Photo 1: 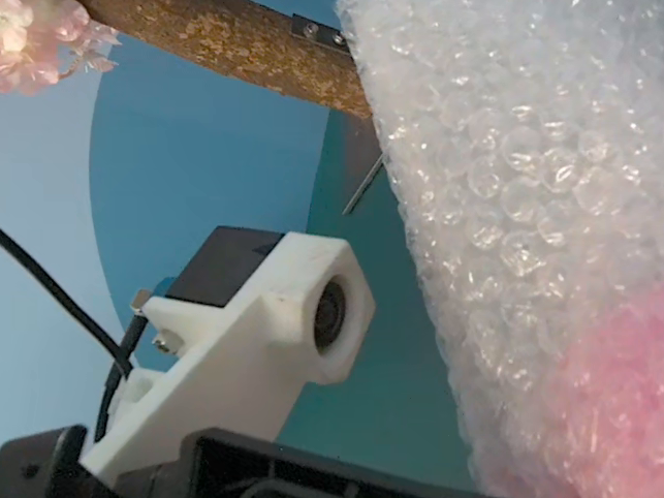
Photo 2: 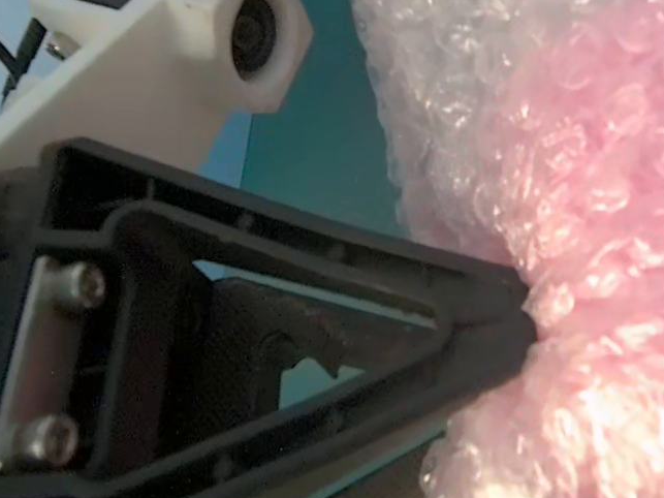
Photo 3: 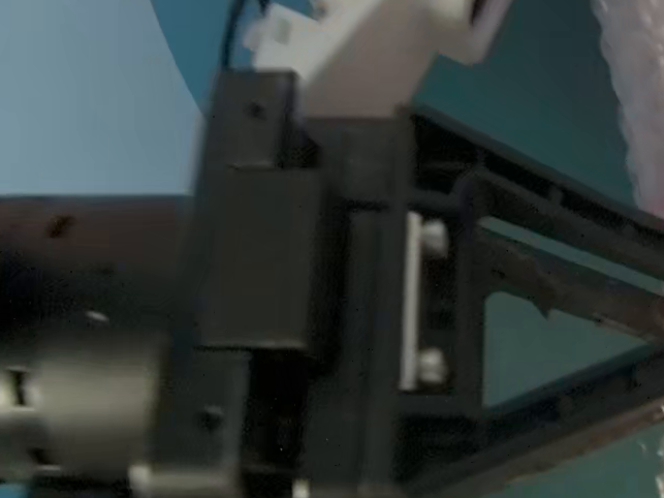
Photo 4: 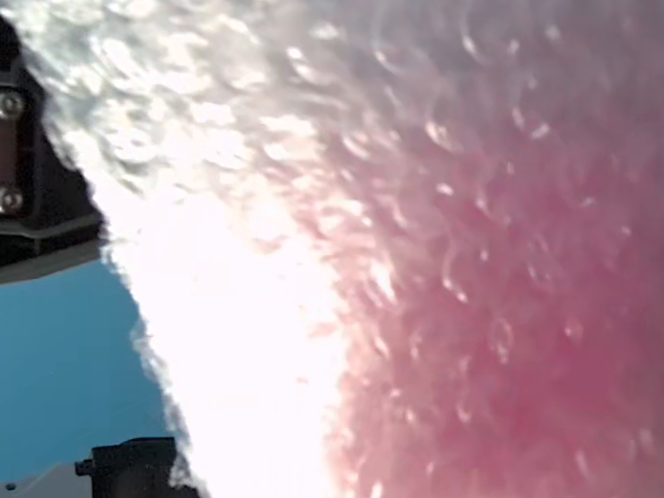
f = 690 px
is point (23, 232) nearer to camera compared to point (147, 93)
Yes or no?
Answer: No.
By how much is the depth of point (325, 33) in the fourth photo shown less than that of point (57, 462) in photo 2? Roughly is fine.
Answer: 23 mm.
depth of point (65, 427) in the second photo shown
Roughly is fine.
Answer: About 103 mm.
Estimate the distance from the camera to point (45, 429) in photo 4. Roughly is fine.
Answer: About 875 mm.
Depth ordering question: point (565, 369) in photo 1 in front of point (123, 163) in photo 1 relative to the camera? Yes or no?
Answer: Yes.
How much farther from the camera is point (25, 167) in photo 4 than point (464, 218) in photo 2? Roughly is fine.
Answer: 84 mm.
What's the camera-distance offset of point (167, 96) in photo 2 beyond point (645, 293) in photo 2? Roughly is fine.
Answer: About 79 mm.
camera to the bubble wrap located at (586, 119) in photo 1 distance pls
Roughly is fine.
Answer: About 147 mm.
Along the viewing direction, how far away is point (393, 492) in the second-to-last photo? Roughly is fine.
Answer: About 103 mm.
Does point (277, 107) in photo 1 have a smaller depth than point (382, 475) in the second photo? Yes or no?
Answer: No.
